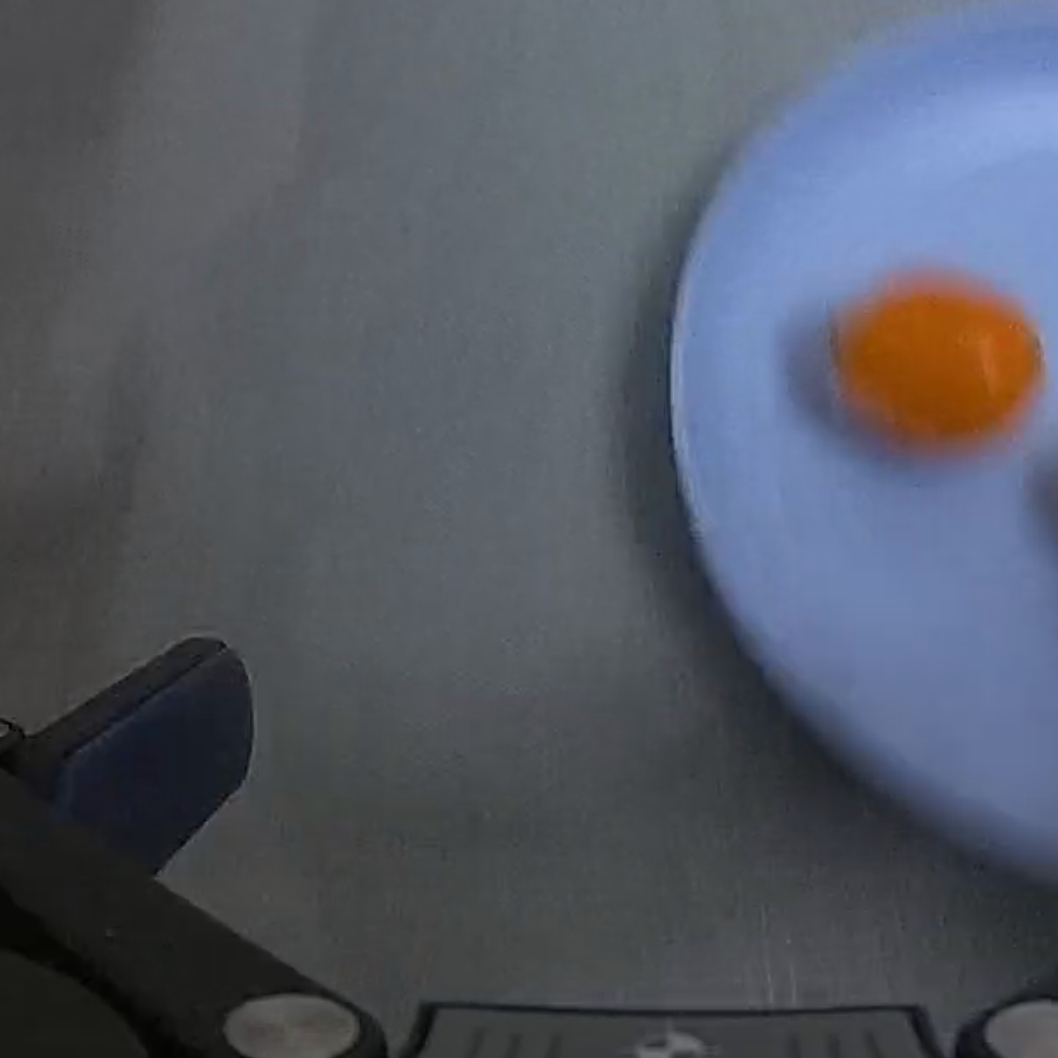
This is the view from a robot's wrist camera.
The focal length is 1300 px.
Question: Hey, can you tell me if the orange fruit near column 935, row 362 is narrower than 3 inches?
Answer: yep

Question: With the gripper camera fixed, should the orange fruit near column 935, row 362 be shifted right or left to centre it horizontally?
Answer: left

